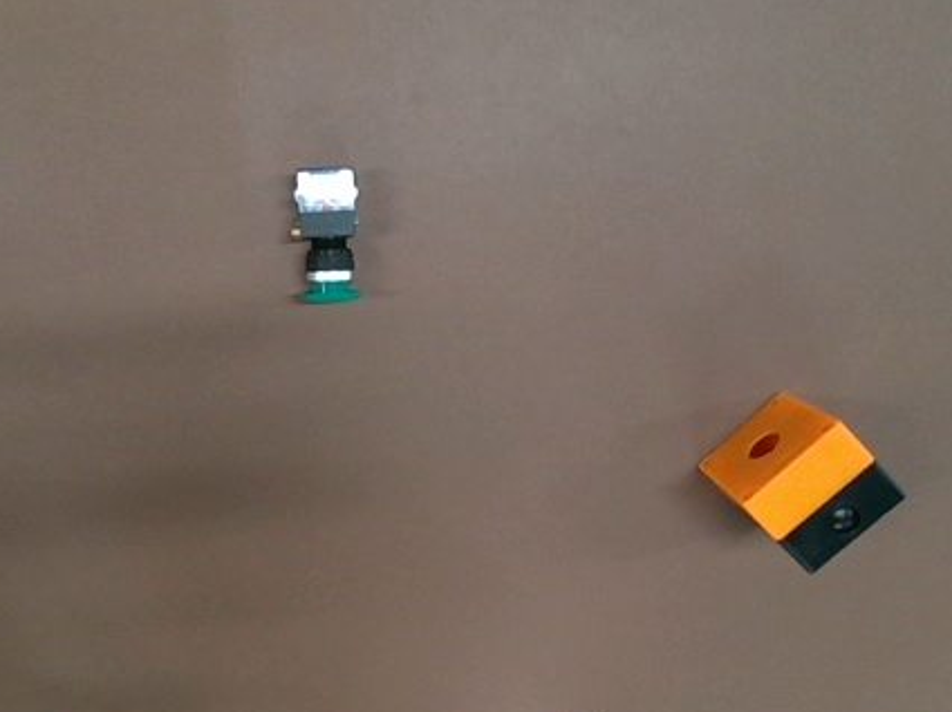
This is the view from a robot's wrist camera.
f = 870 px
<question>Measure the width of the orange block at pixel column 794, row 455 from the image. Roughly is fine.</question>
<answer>7 cm</answer>
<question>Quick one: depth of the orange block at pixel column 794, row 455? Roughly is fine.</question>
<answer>50 cm</answer>
